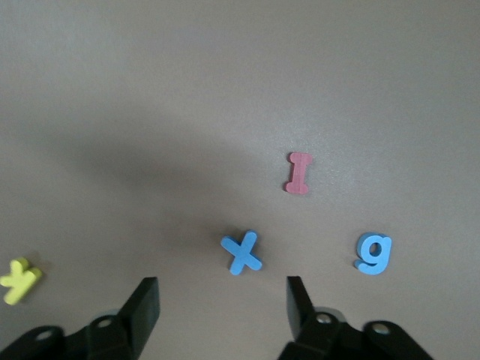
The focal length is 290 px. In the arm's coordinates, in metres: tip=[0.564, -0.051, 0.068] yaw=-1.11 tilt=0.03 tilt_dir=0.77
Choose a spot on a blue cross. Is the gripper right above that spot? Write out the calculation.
Blue cross: at (241, 251)
Where the gripper would land: (227, 250)
Offset right in the picture ≈ 0.010 m
Offset up in the picture ≈ -0.002 m
Picture right, in the arm's axes = (cos(yaw), sin(yaw)) = (cos(-1.11), sin(-1.11)) = (0.445, -0.896)
Picture up, in the arm's axes = (-sin(yaw), cos(yaw)) = (0.896, 0.445)
Move = offset right × picture right + offset up × picture up = 0.010 × (0.445, -0.896) + (-0.002) × (0.896, 0.445) = (0.003, -0.010) m
Target = tip + move = (0.564, -0.051) + (0.003, -0.010) = (0.567, -0.061) m
Length of the move = √(0.003² + (-0.010)²) = 0.010 m
Lined up (within 0.02 m)? 0.010 < 0.02, so yes
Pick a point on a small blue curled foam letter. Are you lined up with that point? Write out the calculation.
Small blue curled foam letter: at (373, 262)
Where the gripper would land: (227, 250)
Offset right in the picture ≈ 0.115 m
Offset up in the picture ≈ -0.011 m
Picture right, in the arm's axes = (cos(yaw), sin(yaw)) = (cos(-1.11), sin(-1.11)) = (0.445, -0.896)
Picture up, in the arm's axes = (-sin(yaw), cos(yaw)) = (0.896, 0.445)
Move = offset right × picture right + offset up × picture up = 0.115 × (0.445, -0.896) + (-0.011) × (0.896, 0.445) = (0.041, -0.108) m
Target = tip + move = (0.564, -0.051) + (0.041, -0.108) = (0.605, -0.159) m
Length of the move = √(0.041² + (-0.108)²) = 0.116 m
Lined up (within 0.02 m)? 0.116 ≥ 0.02, so no
